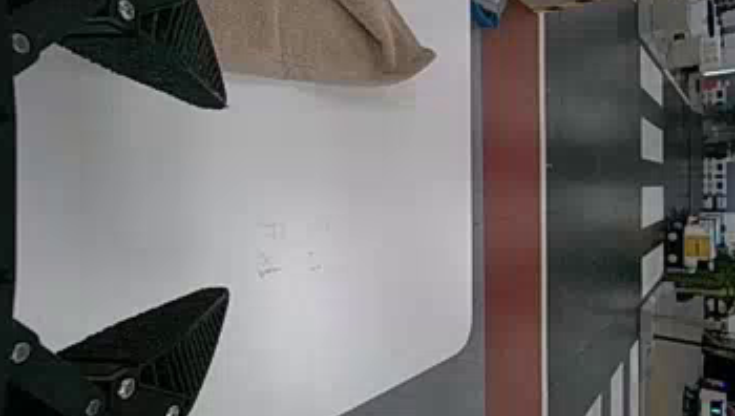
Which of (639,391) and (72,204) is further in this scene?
(639,391)

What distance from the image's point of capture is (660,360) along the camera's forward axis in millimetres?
6535

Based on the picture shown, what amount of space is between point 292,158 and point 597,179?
14.205 ft

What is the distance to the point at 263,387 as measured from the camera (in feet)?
1.152

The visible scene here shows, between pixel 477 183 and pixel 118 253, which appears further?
pixel 477 183

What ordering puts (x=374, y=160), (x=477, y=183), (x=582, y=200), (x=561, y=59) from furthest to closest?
(x=582, y=200) → (x=561, y=59) → (x=477, y=183) → (x=374, y=160)

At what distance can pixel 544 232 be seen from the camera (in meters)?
3.062

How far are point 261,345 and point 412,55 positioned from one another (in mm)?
297

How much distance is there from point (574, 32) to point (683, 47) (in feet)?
16.249

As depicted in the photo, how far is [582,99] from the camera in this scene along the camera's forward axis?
3713 millimetres

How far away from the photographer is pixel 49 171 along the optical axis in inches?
9.93

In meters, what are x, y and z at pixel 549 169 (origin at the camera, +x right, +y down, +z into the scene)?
(1.271, -0.272, 3.099)

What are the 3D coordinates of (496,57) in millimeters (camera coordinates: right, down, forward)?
(713, -828, 2444)

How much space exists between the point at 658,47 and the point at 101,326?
7.982 m

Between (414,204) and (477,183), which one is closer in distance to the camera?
(414,204)

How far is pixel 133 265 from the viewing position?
283 millimetres

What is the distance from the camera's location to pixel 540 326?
3007mm

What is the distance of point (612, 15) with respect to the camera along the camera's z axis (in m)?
4.530

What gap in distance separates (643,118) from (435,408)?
559.0cm

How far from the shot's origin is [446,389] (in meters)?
2.085

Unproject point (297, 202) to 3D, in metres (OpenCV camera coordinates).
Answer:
(-0.056, -0.005, 0.376)

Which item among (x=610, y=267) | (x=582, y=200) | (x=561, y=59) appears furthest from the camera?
(x=610, y=267)

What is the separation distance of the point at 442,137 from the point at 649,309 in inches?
258.20
